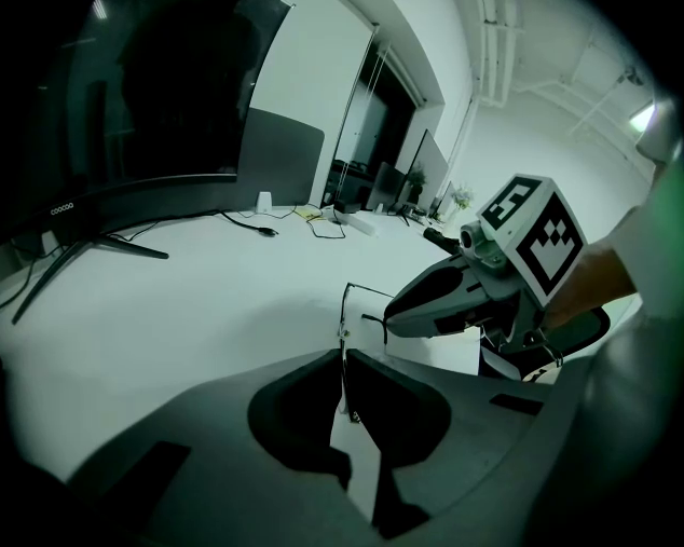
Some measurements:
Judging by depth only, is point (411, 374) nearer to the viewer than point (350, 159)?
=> Yep
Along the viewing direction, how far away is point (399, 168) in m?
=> 1.320 metres
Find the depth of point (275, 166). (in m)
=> 0.363 metres
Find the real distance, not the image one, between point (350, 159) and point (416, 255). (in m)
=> 1.090 metres
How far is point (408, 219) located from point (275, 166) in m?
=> 0.949 metres
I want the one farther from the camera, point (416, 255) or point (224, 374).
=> Point (416, 255)
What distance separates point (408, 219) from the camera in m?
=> 1.060 metres
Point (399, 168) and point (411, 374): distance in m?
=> 1.697 metres
